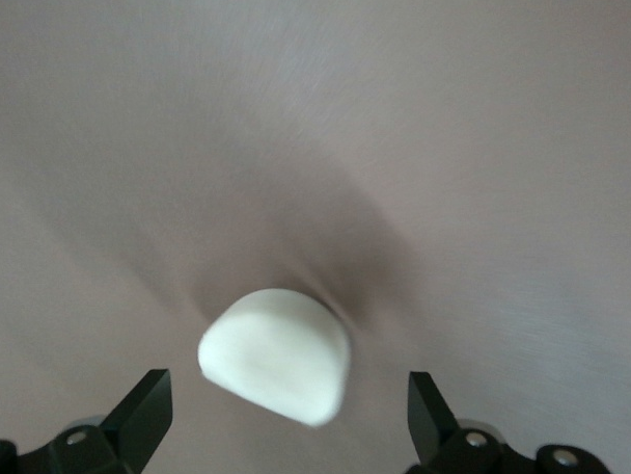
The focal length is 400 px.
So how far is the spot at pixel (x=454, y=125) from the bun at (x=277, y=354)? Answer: 11 centimeters
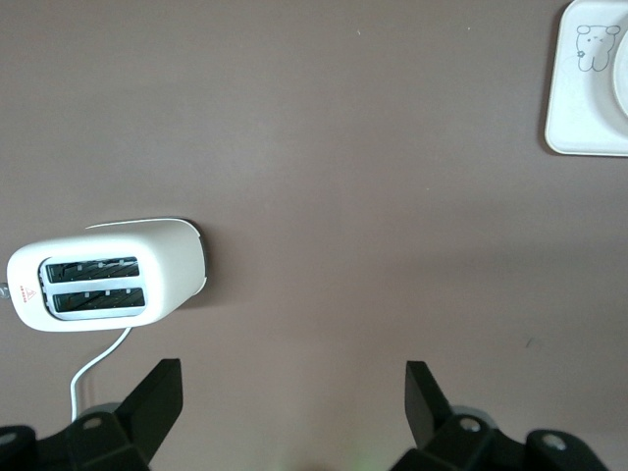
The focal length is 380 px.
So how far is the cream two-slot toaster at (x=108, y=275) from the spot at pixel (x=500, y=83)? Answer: 63 centimeters
